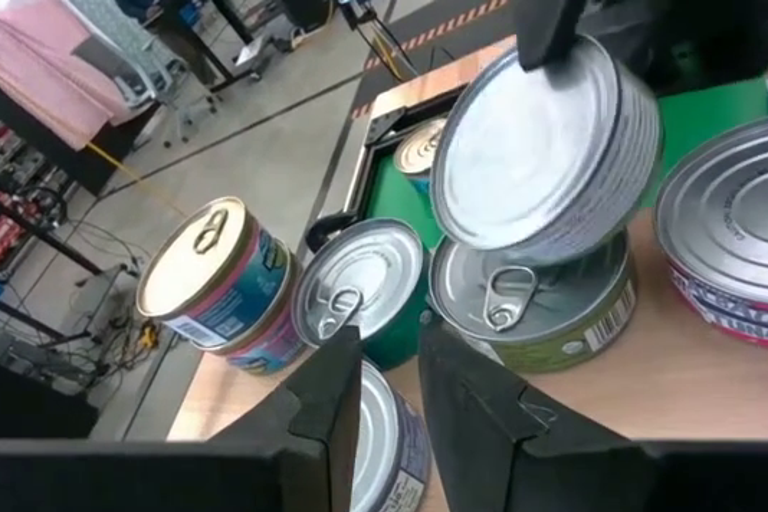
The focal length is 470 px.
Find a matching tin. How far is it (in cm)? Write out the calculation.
Pixel: (534, 301)
Endpoints: (433, 308), (634, 298)
Span in pixels = sqrt((634 - 433)^2 + (308 - 298)^2) = 201 px
Real span: about 8.0 cm
Distance = focal length * real span / span in pixels = 470 * 8.0 / 201 = 18.7 cm
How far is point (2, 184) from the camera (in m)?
2.480
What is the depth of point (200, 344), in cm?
26.9
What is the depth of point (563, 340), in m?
0.180
